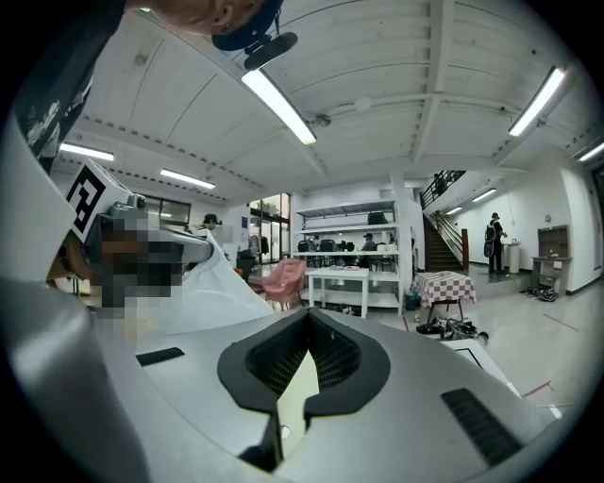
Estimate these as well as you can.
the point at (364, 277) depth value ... 1.6 metres
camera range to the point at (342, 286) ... 3.1 metres
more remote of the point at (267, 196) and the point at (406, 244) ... The point at (267, 196)
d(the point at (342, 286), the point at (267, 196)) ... 3.1 metres
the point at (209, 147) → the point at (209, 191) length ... 2.2 metres
